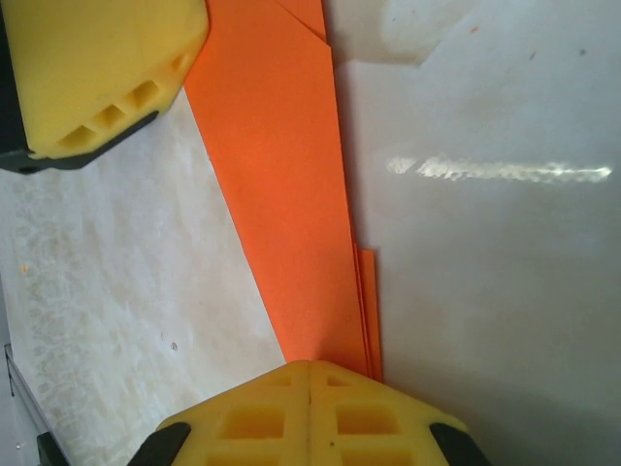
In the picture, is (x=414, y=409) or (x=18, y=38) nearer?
(x=414, y=409)

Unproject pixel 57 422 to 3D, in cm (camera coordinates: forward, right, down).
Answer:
(32.6, -21.9, 16.0)

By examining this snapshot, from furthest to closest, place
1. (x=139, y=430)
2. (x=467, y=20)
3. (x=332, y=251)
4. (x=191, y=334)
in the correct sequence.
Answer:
1. (x=139, y=430)
2. (x=191, y=334)
3. (x=332, y=251)
4. (x=467, y=20)

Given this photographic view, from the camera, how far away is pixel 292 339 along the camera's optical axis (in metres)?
0.096

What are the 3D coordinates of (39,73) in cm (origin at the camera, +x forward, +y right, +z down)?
(9.6, -6.9, -4.2)

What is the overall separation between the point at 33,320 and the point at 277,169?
0.359 m

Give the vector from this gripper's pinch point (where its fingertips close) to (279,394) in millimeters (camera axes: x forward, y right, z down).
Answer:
(-20, -7, -5)

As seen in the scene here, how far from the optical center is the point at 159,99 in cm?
10.8

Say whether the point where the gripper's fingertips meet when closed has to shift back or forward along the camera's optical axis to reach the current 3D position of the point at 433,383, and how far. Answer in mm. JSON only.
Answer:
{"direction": "back", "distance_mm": 19}

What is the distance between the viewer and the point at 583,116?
5.3 centimetres

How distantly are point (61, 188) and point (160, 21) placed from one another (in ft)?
0.571

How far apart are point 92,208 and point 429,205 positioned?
182 millimetres

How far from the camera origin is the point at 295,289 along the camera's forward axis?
9.3 cm

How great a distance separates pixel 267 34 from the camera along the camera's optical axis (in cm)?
8.7

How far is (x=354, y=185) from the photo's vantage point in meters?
0.081

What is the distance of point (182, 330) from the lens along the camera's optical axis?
0.470ft

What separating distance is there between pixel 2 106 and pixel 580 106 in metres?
0.125

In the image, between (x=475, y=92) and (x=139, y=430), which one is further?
(x=139, y=430)

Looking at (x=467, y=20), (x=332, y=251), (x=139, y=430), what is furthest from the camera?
(x=139, y=430)

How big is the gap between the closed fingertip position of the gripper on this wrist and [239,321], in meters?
0.034

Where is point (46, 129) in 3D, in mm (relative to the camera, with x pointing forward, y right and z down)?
(95, -67, -27)

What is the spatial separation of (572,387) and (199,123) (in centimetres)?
10.6

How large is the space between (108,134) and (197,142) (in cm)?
2.5

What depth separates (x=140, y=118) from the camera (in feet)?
0.364

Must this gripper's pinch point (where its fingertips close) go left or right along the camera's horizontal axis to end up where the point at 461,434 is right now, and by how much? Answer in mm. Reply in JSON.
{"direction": "right", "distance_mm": 23}

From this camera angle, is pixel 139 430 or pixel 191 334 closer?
pixel 191 334

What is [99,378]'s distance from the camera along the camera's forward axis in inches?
8.88
